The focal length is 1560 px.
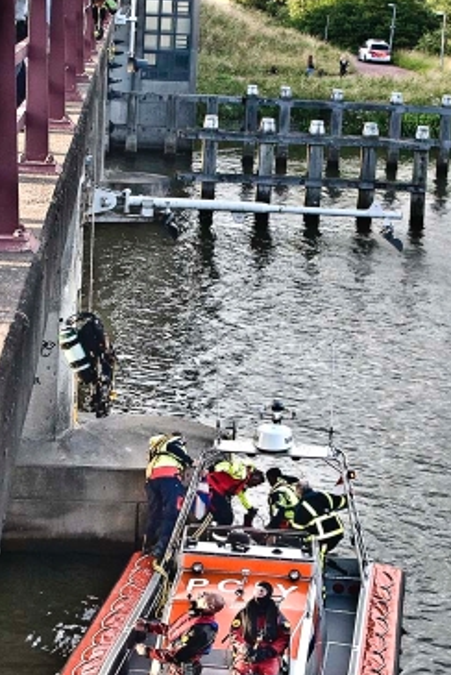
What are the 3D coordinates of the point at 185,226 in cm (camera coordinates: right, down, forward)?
(-101, -283, 3986)

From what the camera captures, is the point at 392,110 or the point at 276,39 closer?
the point at 392,110

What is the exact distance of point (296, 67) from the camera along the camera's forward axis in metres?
71.3

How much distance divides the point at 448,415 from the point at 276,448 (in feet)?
28.9

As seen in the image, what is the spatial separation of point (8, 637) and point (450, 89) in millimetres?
51477

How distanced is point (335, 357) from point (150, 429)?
368 inches

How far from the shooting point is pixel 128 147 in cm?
4941

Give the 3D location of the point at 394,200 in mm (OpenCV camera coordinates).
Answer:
(4801, -3881, 44243)

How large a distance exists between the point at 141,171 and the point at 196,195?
3.57 m

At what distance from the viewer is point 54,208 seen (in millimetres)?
9289

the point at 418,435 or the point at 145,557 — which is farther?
the point at 418,435

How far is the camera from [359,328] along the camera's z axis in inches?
1189

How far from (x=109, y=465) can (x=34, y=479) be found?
0.89m

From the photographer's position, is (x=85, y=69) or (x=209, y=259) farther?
(x=209, y=259)

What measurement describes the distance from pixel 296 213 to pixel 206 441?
804 inches

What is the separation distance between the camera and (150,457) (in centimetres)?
1700

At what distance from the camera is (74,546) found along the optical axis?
18125 millimetres

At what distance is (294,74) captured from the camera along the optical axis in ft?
227

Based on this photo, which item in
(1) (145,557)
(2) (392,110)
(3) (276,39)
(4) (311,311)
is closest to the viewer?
(1) (145,557)

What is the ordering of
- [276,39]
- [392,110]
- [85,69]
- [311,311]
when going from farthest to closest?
[276,39] → [392,110] → [311,311] → [85,69]

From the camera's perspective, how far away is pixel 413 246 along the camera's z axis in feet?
126

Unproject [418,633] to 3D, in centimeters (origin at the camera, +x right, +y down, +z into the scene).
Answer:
(206, 315, 1647)

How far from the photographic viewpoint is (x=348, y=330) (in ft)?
98.2
